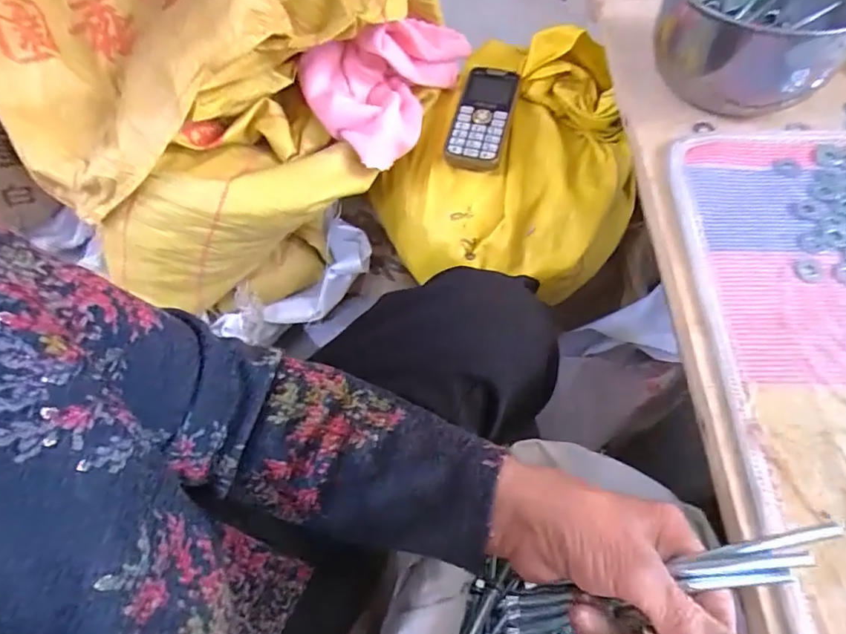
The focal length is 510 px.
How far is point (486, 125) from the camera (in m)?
0.520
